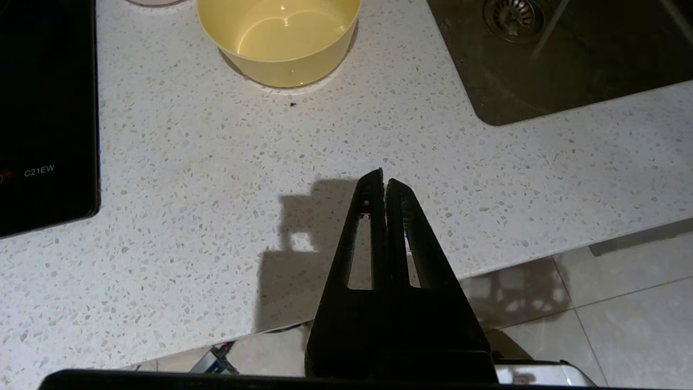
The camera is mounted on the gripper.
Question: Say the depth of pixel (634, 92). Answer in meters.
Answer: 0.268 m.

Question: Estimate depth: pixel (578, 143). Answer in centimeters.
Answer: 25.8 cm.

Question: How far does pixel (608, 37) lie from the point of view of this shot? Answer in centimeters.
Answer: 28.3 cm.

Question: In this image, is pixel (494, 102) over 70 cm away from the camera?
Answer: No.

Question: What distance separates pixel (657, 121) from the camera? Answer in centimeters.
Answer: 26.1 cm.

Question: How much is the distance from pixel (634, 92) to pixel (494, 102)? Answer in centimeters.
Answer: 10.8 cm.

